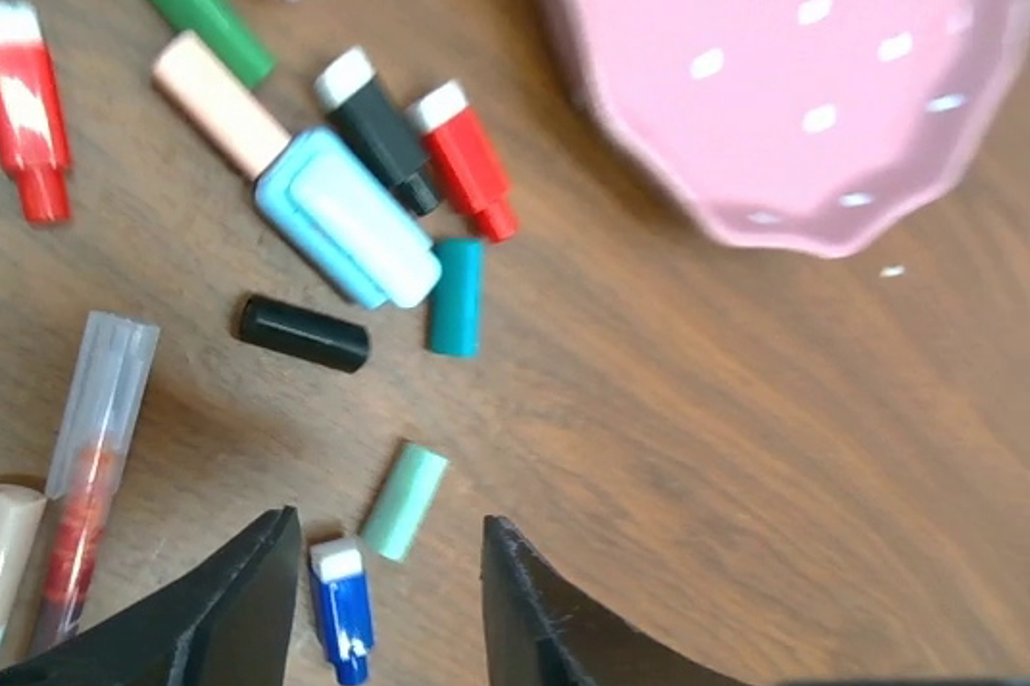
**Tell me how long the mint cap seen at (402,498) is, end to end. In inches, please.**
About 1.2 in

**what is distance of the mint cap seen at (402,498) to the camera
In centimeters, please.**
About 19.9 cm

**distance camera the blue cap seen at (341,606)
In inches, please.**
About 7.6 in

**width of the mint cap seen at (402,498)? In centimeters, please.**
About 1.4 cm

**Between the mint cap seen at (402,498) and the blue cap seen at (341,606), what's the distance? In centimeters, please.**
About 3.2 cm

